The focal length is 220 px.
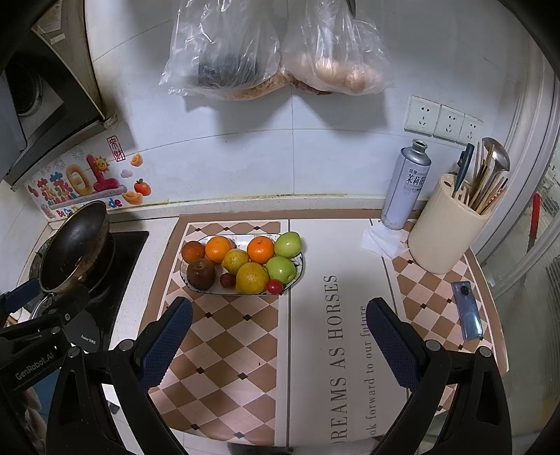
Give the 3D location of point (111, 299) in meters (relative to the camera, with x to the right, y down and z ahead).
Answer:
(-0.439, 0.160, 0.424)

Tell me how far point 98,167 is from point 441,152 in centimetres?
98.2

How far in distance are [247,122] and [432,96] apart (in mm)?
431

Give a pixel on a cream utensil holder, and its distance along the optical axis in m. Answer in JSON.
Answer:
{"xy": [448, 233], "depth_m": 0.351}

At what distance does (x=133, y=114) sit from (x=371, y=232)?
0.653 m

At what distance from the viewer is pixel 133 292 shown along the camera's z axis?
44.8 cm

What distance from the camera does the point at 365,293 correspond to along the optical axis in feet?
1.396

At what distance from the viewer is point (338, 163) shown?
49.3cm

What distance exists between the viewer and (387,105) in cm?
36.1

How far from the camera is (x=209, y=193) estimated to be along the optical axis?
0.569 m

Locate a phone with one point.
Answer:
(467,310)

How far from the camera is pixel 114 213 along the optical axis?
23.54 inches

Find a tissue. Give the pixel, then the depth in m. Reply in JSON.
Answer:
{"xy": [383, 240], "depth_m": 0.488}

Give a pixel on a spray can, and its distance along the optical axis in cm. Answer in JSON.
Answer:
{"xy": [406, 184], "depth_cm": 42.6}

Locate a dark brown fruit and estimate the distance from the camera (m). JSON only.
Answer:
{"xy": [200, 274], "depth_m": 0.408}

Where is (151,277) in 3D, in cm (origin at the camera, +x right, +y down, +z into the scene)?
(-32.4, 10.0, 47.6)

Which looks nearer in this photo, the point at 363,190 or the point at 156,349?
the point at 156,349

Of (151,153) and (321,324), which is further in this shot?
(151,153)

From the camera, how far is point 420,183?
1.352 ft

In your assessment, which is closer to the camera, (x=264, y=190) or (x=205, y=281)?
(x=205, y=281)

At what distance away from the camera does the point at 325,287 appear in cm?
44.2

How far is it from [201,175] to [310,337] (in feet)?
1.512
